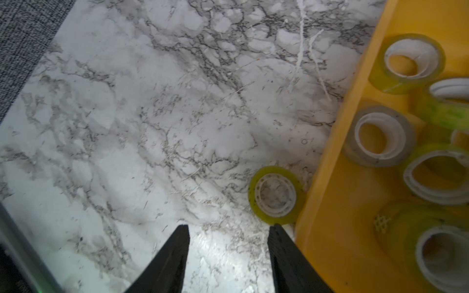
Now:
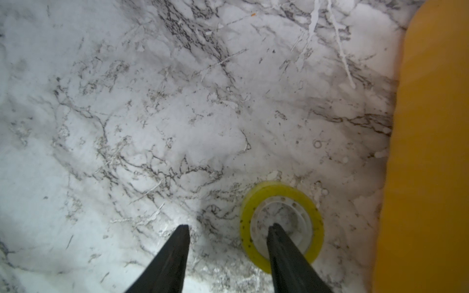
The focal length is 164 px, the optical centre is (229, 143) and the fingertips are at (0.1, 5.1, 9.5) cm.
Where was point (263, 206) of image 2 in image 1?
[266, 184]
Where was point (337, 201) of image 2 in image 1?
[316, 179]
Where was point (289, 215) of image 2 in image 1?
[285, 191]
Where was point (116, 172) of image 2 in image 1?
[173, 162]
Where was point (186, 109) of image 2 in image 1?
[215, 122]
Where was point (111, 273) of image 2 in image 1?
[169, 226]
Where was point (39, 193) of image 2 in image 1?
[130, 175]
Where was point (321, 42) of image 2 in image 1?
[305, 72]
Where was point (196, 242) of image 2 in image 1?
[221, 207]
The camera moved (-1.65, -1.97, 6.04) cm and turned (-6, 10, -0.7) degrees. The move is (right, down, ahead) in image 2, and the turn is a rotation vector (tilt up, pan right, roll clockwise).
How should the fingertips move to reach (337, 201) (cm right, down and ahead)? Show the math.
Match in image 1: (316, 179)
Lens distortion: small
Corrected for the turn = (316, 179) rotated by (6, -10, 0.7) degrees = (281, 160)
Shift in x = 281 - 337 = -56 px
Pixels from centre = 281 - 229 = 52 px
Depth = (focal length × move right - pixels from centre × move ahead) / shift = (164 × (-1.65) - 52 × 6.04) / (-56) = (-270.6 - 314.08) / (-56) = -584.68 / (-56) = 10.4 cm
Right of the camera ≈ 6.9 cm
Down from the camera ≈ 3.4 cm
Offset = (right, down, depth) - fingertips = (6.9, 3.4, 10.4) - (0.1, 5.1, 9.5) = (6.8, -1.7, 0.9) cm
Between the fingers? no
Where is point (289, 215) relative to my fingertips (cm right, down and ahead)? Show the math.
Match in image 1: (285, 191)
Lens distortion: small
Corrected for the turn = (285, 191) rotated by (6, -10, 0.7) degrees = (253, 172)
Shift in y = 172 - 215 = -43 px
Pixels from centre = 172 - 143 = 29 px
Depth = (focal length × move down - pixels from centre × move ahead) / shift = (164 × (-1.97) - 29 × 6.04) / (-43) = (-323.08 - 175.16) / (-43) = -498.24 / (-43) = 11.6 cm
Right of the camera ≈ 4.3 cm
Down from the camera ≈ 4.7 cm
Offset = (right, down, depth) - fingertips = (4.3, 4.7, 11.6) - (0.1, 5.1, 9.5) = (4.2, -0.4, 2.1) cm
Between the fingers? no
